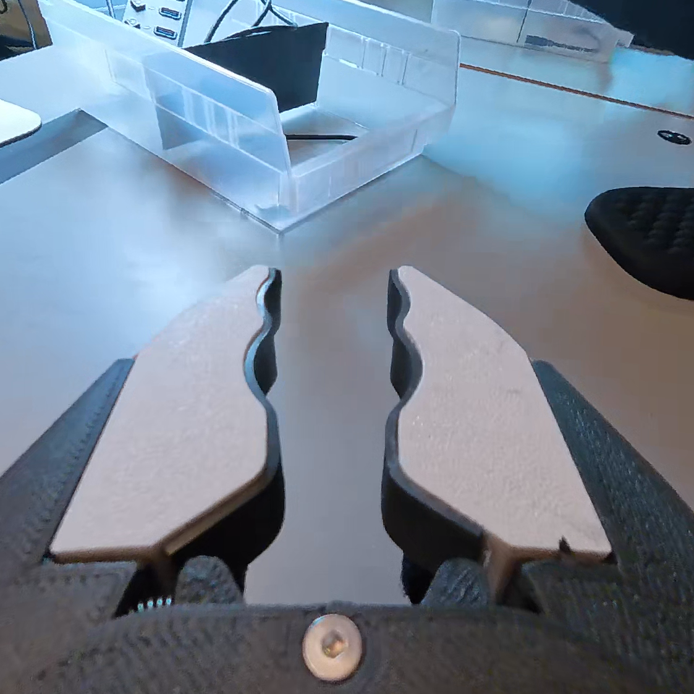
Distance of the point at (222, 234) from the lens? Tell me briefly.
34.1 centimetres or so.
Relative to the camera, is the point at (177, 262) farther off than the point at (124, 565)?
Yes
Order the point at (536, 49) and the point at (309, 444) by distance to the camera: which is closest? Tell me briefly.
The point at (309, 444) is closer.
